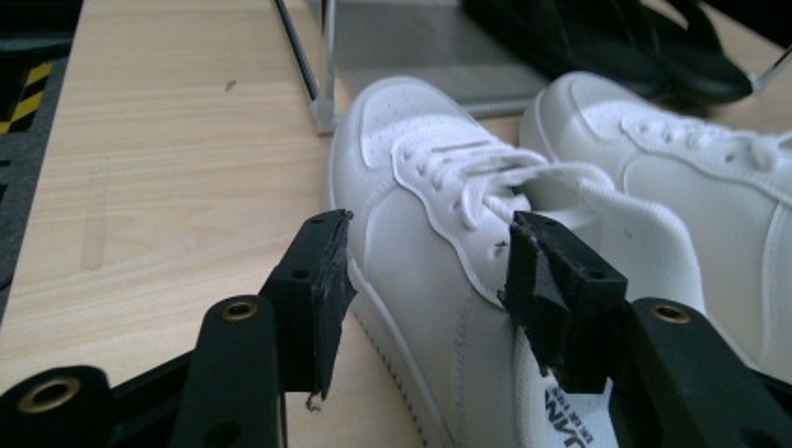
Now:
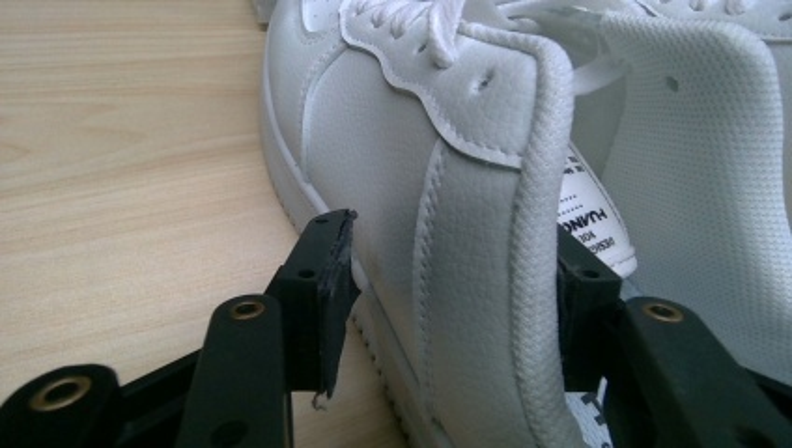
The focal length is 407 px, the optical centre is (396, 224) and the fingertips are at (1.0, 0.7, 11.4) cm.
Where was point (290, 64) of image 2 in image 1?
[353, 189]
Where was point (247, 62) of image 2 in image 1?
[308, 166]
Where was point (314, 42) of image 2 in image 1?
[372, 175]
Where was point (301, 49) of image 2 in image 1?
[362, 180]
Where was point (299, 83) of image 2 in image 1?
[362, 206]
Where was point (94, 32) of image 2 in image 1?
[193, 144]
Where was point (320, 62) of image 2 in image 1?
[378, 194]
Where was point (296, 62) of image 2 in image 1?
[358, 189]
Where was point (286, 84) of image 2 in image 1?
[351, 205]
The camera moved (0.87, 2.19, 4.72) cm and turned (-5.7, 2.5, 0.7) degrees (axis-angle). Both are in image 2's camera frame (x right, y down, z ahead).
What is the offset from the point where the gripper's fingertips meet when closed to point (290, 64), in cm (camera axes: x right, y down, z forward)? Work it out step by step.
Same point in image 1: (353, 189)
Lens distortion: small
Corrected for the turn = (353, 189) rotated by (5.7, -2.5, -0.7) degrees = (334, 148)
Disparity in y = 148 - 64 = 84 px
Pixels from centre = 148 - 224 = -76 px
Depth = (focal length · move down - pixels from centre · move ahead) / disparity = (407 · 2.19 - (-76) · 4.72) / 84 = (891.33 - (-358.72)) / 84 = 1250.05 / 84 = 14.9 cm
Right of the camera = (x - centre x) · depth / focal length = (290 - 396) · 14.9 / 407 = -3.9 cm
Down from the camera = (y - centre y) · depth / focal length = (64 - 224) · 14.9 / 407 = -5.9 cm
Offset = (right, down, depth) - fingertips = (-3.9, -5.9, 14.9) - (1.0, 0.7, 11.4) = (-4.9, -6.6, 3.5) cm
Would the fingertips close on that exact spot? no
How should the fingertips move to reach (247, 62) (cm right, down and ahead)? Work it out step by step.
Same point in image 1: (308, 166)
Lens distortion: small
Corrected for the turn = (308, 166) rotated by (5.7, -2.5, -0.7) degrees = (286, 124)
Disparity in y = 124 - 62 = 62 px
Pixels from centre = 124 - 224 = -100 px
Depth = (focal length · move down - pixels from centre · move ahead) / disparity = (407 · 2.19 - (-100) · 4.72) / 62 = (891.33 - (-472)) / 62 = 1363.33 / 62 = 22.0 cm
Right of the camera = (x - centre x) · depth / focal length = (247 - 396) · 22.0 / 407 = -8.1 cm
Down from the camera = (y - centre y) · depth / focal length = (62 - 224) · 22.0 / 407 = -8.8 cm
Offset = (right, down, depth) - fingertips = (-8.1, -8.8, 22.0) - (1.0, 0.7, 11.4) = (-9.1, -9.5, 10.6) cm
Would the fingertips close on that exact spot? no
